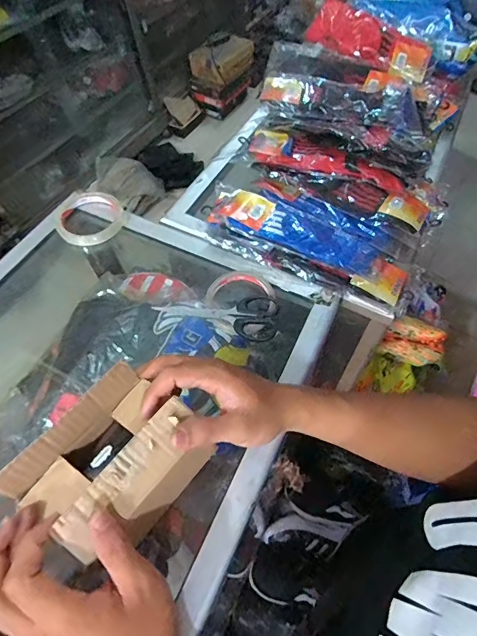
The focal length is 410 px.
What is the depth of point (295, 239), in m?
0.57
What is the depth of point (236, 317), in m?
0.50
